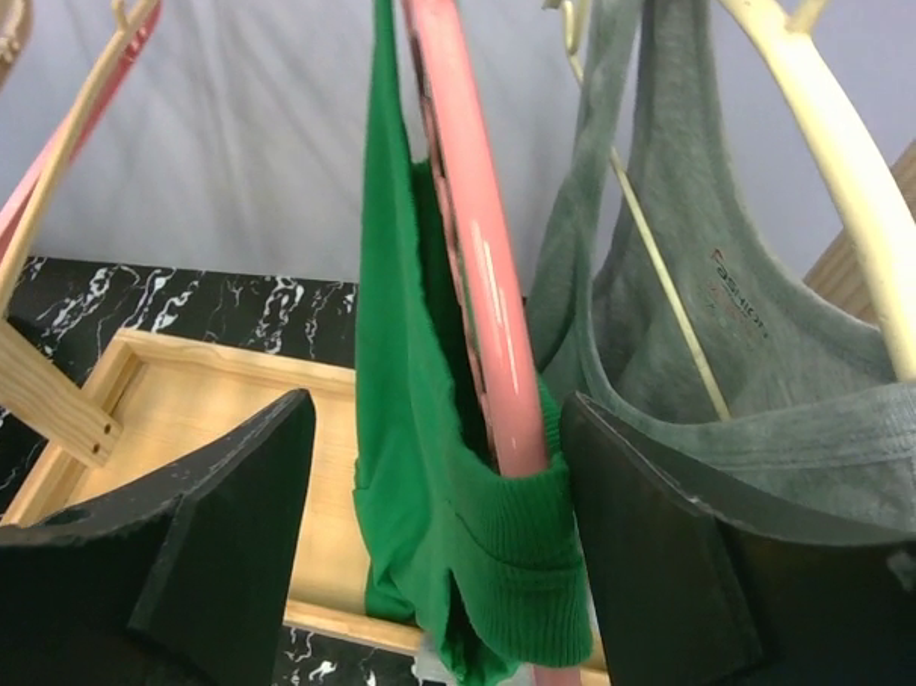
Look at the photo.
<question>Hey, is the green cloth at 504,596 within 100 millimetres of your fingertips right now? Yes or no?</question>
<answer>Yes</answer>
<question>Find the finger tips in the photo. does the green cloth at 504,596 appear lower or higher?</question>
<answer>Lower</answer>
